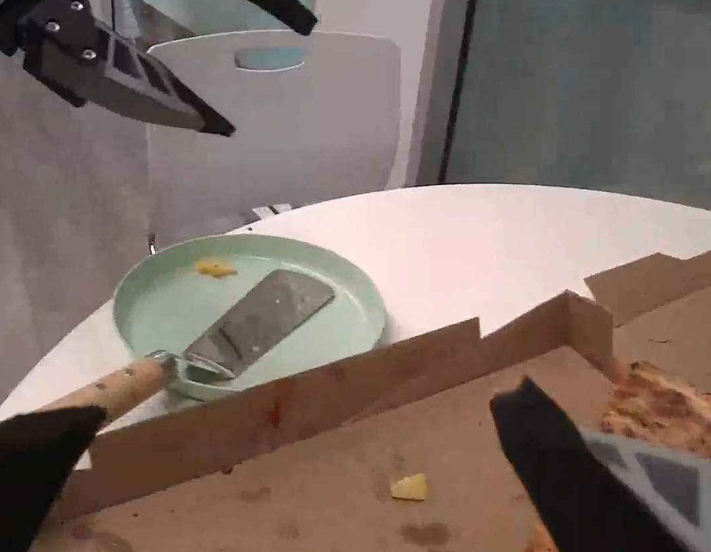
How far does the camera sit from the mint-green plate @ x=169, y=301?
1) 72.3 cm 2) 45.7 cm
2
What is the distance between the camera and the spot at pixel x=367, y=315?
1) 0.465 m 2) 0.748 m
1
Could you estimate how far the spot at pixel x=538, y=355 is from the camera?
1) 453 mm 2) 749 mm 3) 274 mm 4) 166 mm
1
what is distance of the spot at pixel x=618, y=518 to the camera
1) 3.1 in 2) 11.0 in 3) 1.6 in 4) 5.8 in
1
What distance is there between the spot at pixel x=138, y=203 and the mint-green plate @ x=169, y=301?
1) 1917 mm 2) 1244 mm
1
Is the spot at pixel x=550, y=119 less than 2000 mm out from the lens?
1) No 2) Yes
2
